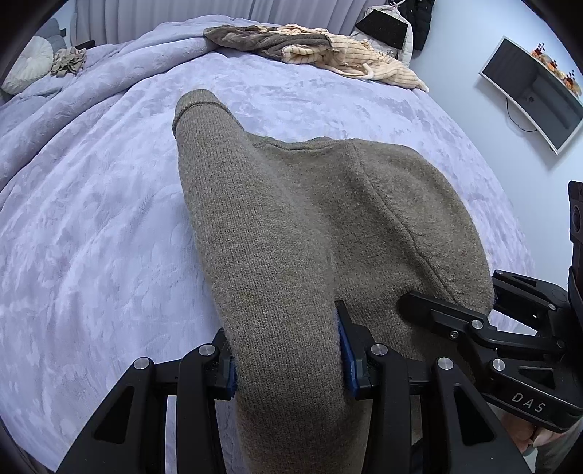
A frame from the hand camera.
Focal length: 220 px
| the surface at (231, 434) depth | 0.125 metres. |
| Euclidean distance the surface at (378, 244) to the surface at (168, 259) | 0.170 metres. |
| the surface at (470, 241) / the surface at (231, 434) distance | 0.221 metres. |
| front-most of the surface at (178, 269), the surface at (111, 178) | The surface at (178, 269). |
